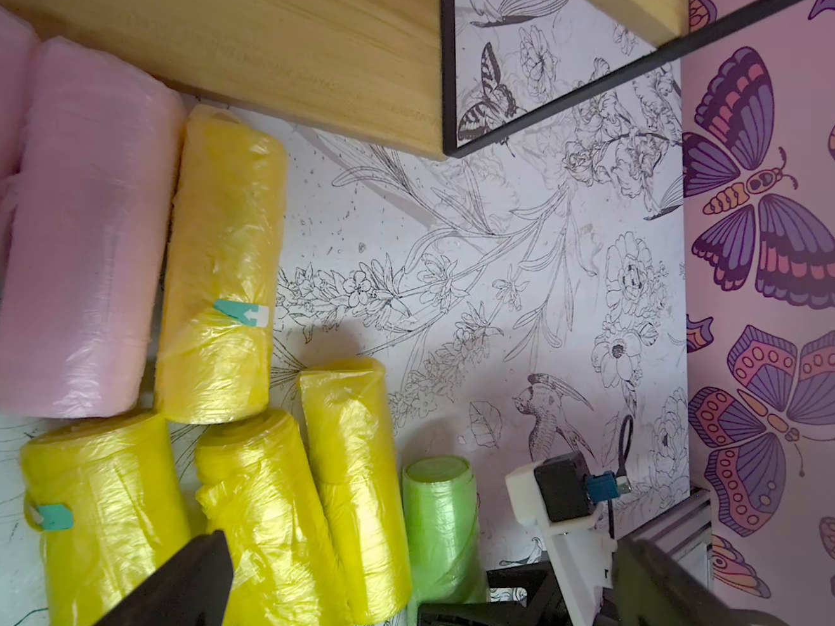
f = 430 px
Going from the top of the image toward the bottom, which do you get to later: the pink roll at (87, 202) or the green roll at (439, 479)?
the green roll

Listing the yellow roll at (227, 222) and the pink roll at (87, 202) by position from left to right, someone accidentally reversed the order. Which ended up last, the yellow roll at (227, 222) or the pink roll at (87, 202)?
the pink roll

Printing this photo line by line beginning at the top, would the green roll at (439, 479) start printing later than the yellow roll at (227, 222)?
yes

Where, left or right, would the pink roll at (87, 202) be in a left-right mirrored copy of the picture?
right

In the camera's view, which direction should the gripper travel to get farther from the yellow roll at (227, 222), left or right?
right

